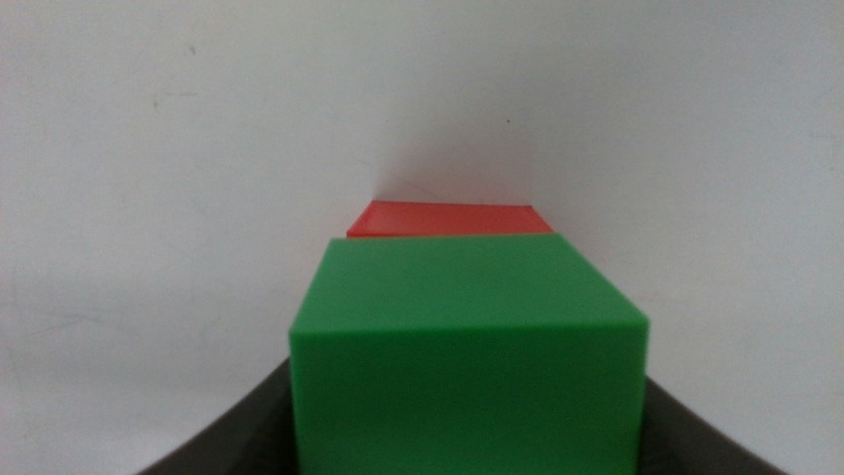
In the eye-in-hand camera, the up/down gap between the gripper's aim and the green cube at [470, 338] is 1.1 inches up.
